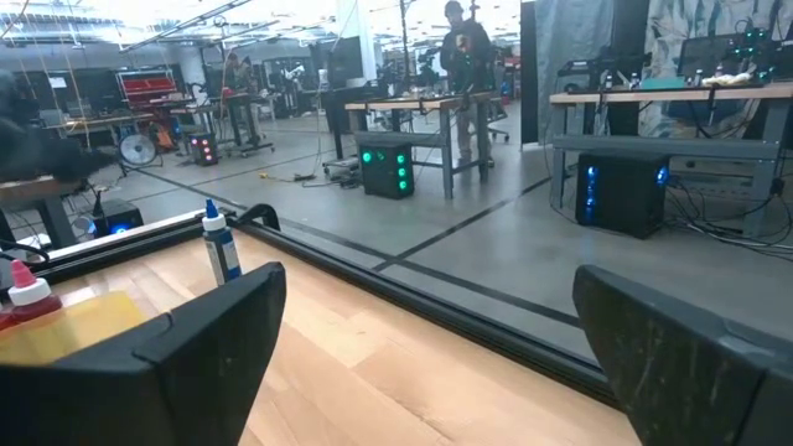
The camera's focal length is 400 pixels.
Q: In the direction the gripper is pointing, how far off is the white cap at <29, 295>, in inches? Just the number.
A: 8.9
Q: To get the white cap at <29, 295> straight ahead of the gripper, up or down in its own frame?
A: down
